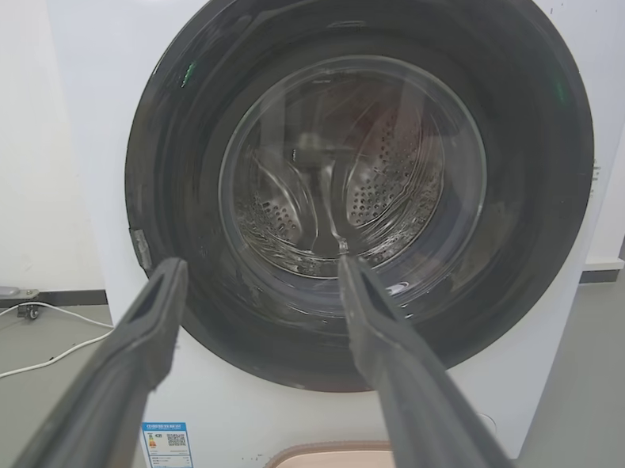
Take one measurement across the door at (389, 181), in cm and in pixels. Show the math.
Actual size ≈ 49.0 cm
Edge pixels: (124, 181), (591, 181)
Size in pixels = 591 − 124 = 467 px
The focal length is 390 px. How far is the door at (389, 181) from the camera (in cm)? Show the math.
Depth = focal length × actual size / size in pixels = 390 × 49.0 / 467 = 40.9 cm
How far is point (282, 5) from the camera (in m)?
0.343
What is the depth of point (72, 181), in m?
1.023
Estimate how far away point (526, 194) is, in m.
0.417
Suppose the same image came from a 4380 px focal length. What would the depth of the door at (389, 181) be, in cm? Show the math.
Depth = focal length × actual size / size in pixels = 4380 × 49.0 / 467 = 459.6 cm
